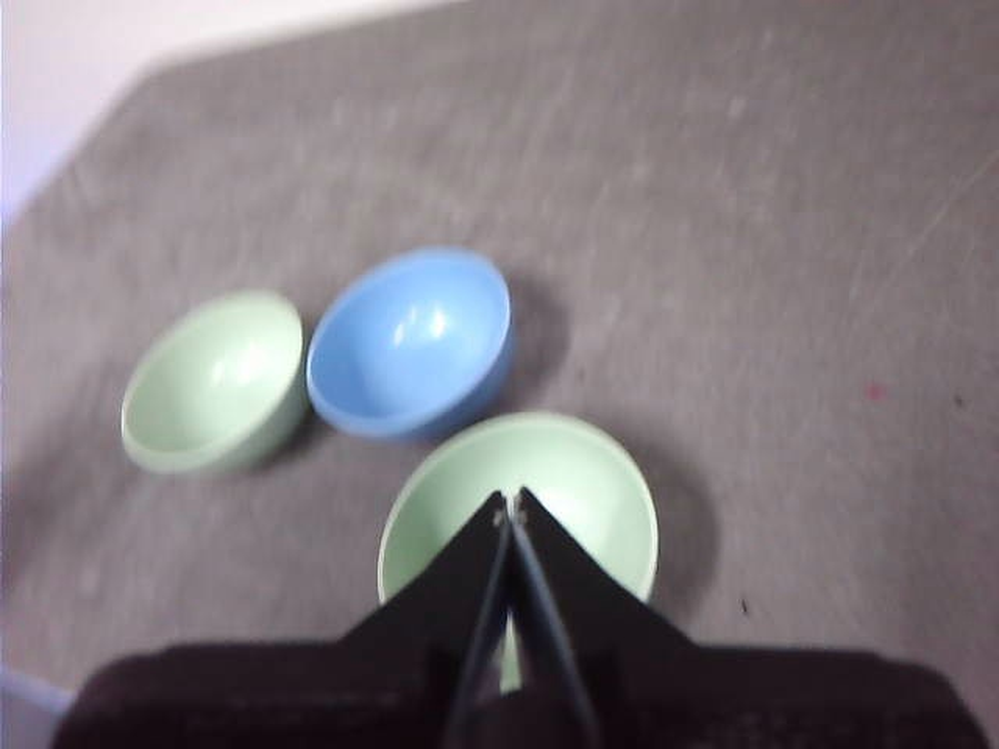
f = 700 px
forward distance from the jaw tips along the tool axis to the blue bowl at pixel [411, 351] (cm) = 34.1
the blue bowl at pixel [411, 351] horizontal side vs hand = left
